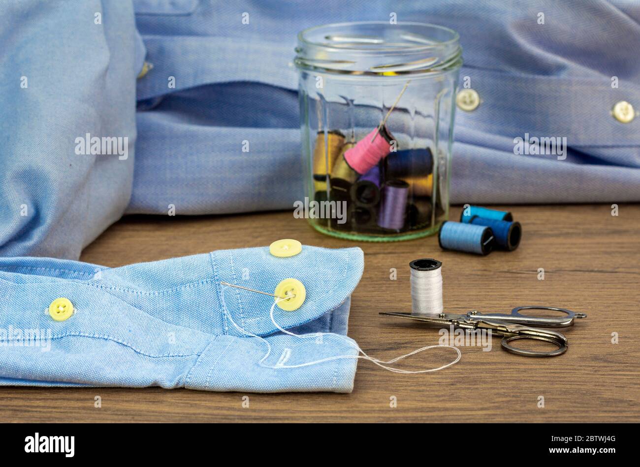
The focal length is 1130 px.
Which of these is closer to the viewer: the spot at pixel (487, 254) or the scissors seen at (509, 327)? Use a full sentence.
Answer: The nearer to the camera, of the spot at pixel (487, 254) and the scissors seen at (509, 327), is the scissors seen at (509, 327).
What distance is the glass jar seen at (377, 127) from the camera at? Use a full sentence.
Answer: The camera is separated from the glass jar seen at (377, 127) by 55.5 centimetres.
Am I right that the blue thread spool seen at (485, 214) is closer to the camera than the white thread spool seen at (426, 286), or not? (yes/no)
Answer: No.
